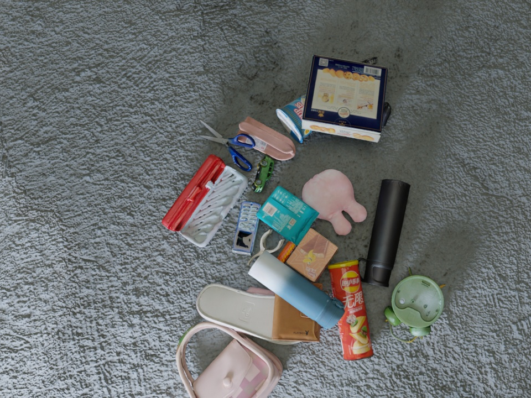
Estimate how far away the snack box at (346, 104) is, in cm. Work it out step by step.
Edge pixels: (306, 91), (390, 106)
Physical size parallel to the image plane ≈ 19.6 cm
Size in pixels = √((390 - 306)² + (106 - 91)²) = 85 px
Focal length ≈ 510 px
Distance = focal length · physical size / size in pixels = 510 · 19.6 / 85 = 117.6 cm
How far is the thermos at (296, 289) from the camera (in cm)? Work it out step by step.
Edge pixels: (254, 261), (339, 319)
Physical size parallel to the image plane ≈ 22.2 cm
Size in pixels = √((339 - 254)² + (319 - 261)²) = 103 px
Distance = focal length · physical size / size in pixels = 510 · 22.2 / 103 = 109.9 cm
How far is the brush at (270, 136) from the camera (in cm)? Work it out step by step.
Edge pixels: (238, 125), (294, 155)
Physical size parallel to the image plane ≈ 15.1 cm
Size in pixels = √((294 - 238)² + (155 - 125)²) = 64 px
Distance = focal length · physical size / size in pixels = 510 · 15.1 / 64 = 120.3 cm
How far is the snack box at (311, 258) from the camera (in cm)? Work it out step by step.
Edge pixels: (325, 237), (299, 272)
Physical size parallel to the image plane ≈ 9.9 cm
Size in pixels = √((325 - 299)² + (272 - 237)²) = 44 px
Distance = focal length · physical size / size in pixels = 510 · 9.9 / 44 = 114.8 cm
